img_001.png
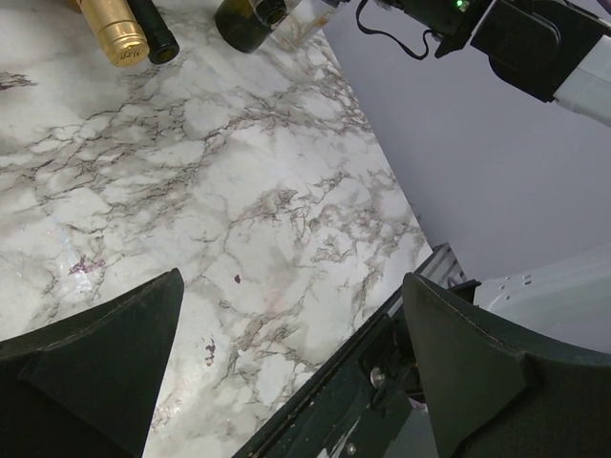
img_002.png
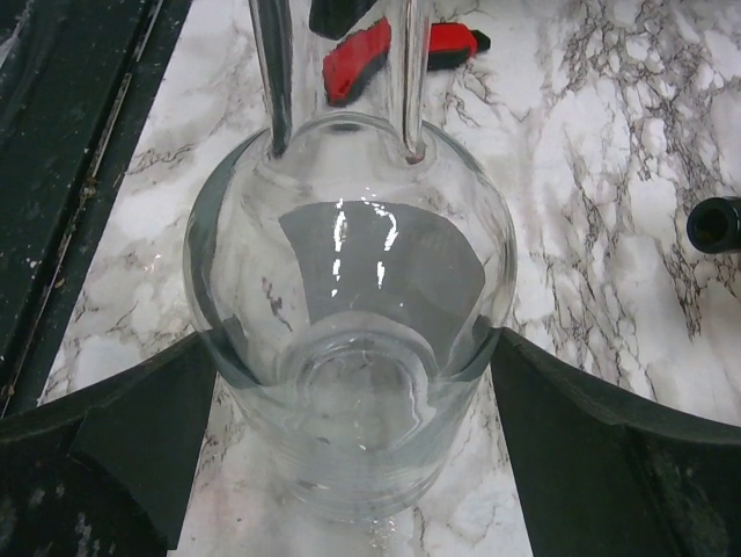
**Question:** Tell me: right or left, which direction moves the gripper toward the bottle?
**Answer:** Right.

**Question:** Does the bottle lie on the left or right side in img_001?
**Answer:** Left.

